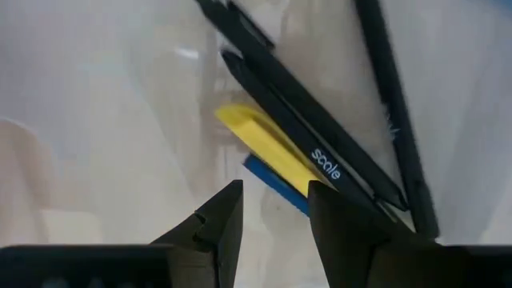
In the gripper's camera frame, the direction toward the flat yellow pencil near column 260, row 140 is up.
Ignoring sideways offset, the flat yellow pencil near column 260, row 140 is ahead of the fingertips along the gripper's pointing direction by 0.9 inches.
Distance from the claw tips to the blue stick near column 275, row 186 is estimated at 1.1 inches.
